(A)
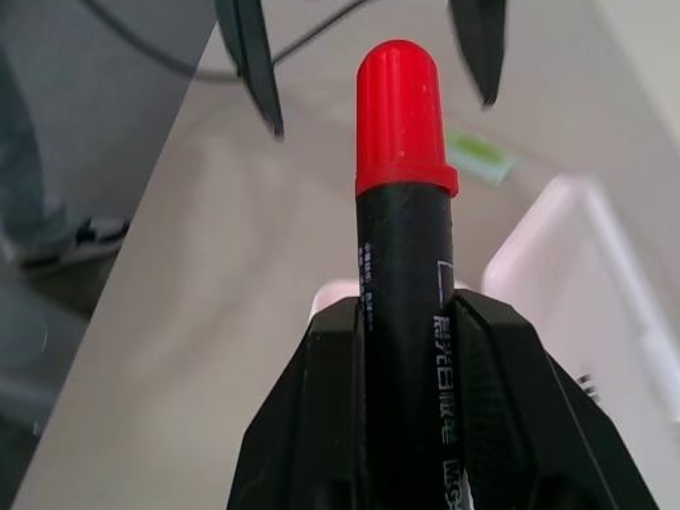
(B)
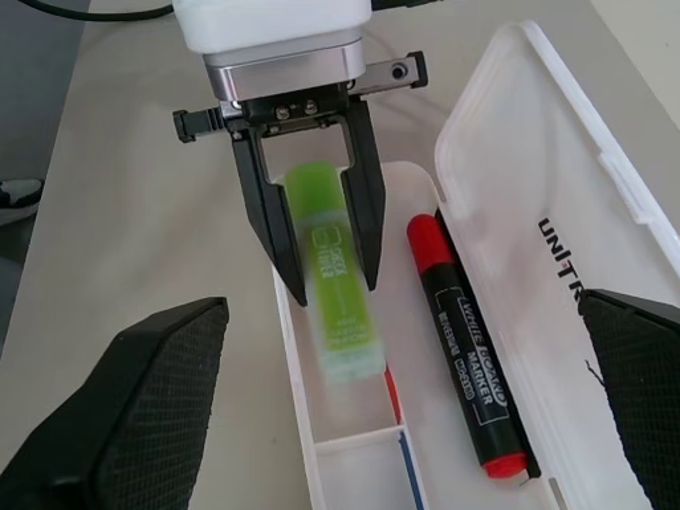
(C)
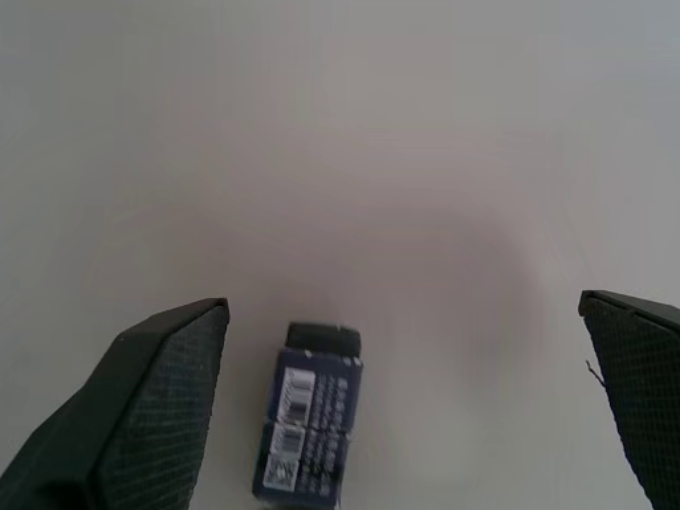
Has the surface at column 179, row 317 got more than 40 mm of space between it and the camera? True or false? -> true
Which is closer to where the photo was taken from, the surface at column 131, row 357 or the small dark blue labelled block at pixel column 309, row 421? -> the surface at column 131, row 357
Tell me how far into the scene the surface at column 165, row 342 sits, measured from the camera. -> 73 mm
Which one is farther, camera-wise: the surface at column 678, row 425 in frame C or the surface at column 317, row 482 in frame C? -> the surface at column 317, row 482 in frame C
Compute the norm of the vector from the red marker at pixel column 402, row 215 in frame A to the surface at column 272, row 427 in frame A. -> 45 mm
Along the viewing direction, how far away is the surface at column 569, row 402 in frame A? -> 65 mm
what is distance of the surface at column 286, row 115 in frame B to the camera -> 182 mm
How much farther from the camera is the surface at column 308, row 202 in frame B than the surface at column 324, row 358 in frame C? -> 134 mm
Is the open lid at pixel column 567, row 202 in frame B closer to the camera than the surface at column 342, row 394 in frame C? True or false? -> false
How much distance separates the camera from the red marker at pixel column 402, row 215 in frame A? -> 94 mm
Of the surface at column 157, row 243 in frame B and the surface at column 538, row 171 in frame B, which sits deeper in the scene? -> the surface at column 157, row 243 in frame B
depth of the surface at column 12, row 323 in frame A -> 371 mm
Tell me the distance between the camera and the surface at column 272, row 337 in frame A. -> 253 mm
